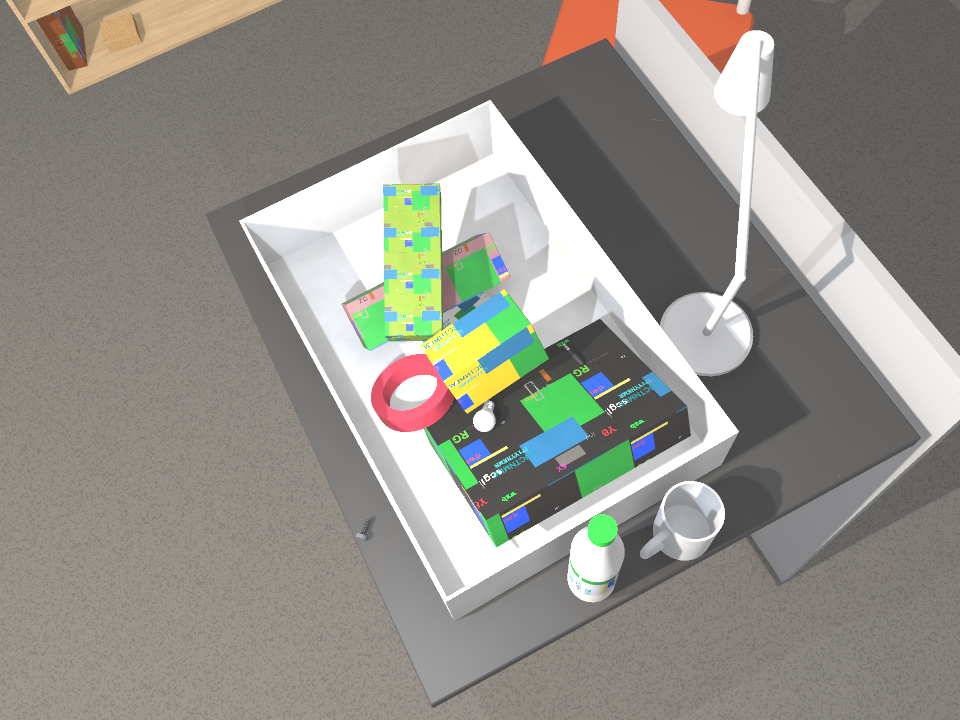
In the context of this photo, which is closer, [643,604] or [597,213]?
[597,213]

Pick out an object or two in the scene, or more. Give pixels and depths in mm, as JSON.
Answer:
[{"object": "bulb", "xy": [485, 417], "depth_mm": 1143}]

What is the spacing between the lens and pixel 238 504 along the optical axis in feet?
7.11

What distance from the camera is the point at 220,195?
2558mm

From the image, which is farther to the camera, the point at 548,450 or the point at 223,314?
the point at 223,314

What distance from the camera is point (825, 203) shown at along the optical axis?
1.25m

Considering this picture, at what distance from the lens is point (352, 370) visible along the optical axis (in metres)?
1.30

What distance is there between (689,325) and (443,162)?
0.44m

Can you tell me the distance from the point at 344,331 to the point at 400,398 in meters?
0.14

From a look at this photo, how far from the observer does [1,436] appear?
2.28m

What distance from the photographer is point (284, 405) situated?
227.1 centimetres

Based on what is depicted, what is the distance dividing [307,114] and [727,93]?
175.6 centimetres

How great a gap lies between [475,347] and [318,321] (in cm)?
32.8

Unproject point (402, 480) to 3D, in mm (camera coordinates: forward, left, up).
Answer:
(1227, 103, -160)

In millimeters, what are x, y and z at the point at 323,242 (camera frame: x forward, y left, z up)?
(1397, 236, 177)

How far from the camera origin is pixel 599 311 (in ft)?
4.33

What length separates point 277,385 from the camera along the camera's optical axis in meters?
2.29

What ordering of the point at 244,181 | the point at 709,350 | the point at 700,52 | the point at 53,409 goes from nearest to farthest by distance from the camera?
the point at 709,350 → the point at 700,52 → the point at 53,409 → the point at 244,181
